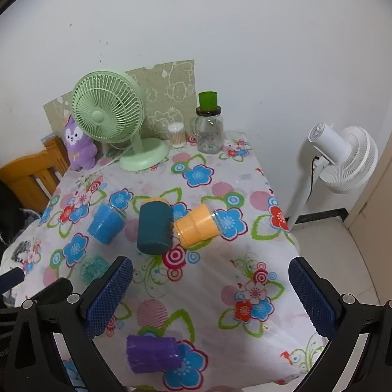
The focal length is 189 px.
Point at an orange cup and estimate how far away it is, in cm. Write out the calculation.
Position in the image: (198, 225)
Endpoints: (177, 234), (213, 218)
Size in the image = √((213 − 177)² + (234 − 218)²) = 39 px
Actual size ≈ 7.2 cm
Distance from the camera = focal length × actual size ÷ size in the image = 189 × 7.2 ÷ 39 = 34.9 cm
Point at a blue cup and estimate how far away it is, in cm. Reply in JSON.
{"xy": [105, 223], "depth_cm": 34.9}
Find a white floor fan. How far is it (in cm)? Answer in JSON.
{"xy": [343, 158], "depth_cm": 54.1}
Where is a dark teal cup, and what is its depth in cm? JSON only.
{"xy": [154, 227], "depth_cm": 33.6}
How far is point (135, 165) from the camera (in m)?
0.538
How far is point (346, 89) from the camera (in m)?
0.521
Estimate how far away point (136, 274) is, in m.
0.326
